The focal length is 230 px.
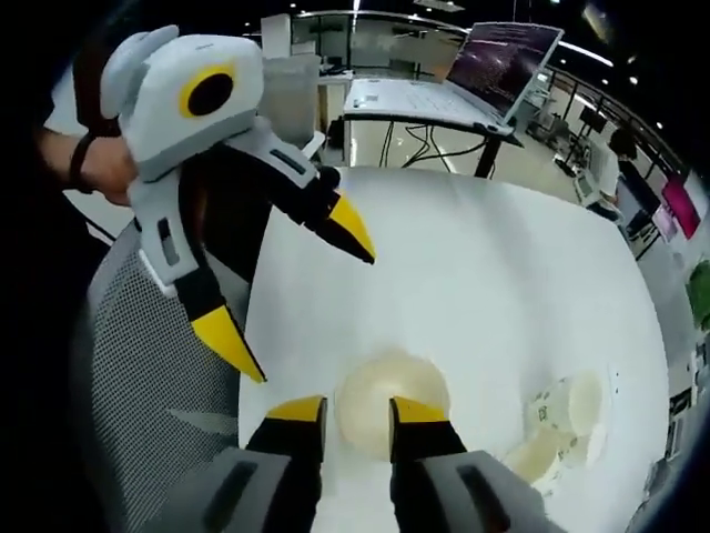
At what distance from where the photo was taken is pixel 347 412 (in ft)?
0.675

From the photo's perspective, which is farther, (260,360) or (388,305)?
(388,305)

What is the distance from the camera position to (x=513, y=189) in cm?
42.8

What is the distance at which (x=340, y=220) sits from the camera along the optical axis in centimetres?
14.7

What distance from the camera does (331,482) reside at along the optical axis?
0.166 meters

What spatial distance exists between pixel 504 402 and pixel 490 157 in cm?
52.1

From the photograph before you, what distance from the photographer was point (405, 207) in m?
0.359

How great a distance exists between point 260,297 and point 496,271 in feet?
1.077

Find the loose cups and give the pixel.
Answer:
(555,426)

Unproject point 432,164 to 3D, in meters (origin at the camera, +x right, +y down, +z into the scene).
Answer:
(0.659, -1.037, 1.742)

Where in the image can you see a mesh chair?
[144, 389]

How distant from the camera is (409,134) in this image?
2098 millimetres

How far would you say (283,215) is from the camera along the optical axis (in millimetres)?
343

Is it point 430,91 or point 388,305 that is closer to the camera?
point 388,305

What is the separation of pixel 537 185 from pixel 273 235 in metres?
2.815

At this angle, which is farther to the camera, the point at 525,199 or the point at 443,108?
the point at 525,199

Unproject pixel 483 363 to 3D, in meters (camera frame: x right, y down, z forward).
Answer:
(0.148, 0.092, 0.231)

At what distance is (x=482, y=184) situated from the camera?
0.419 m

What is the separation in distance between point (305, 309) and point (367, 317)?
2.82 inches
